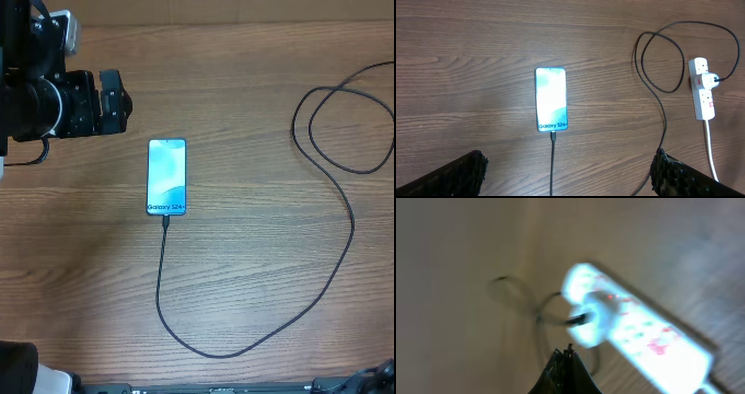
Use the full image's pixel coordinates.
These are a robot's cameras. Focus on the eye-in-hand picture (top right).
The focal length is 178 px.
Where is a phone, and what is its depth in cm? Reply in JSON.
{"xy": [551, 99], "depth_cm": 44.4}
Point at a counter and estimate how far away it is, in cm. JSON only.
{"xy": [461, 81], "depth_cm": 39.2}
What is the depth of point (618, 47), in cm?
52.3
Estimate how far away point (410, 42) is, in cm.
37.0
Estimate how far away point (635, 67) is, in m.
0.536
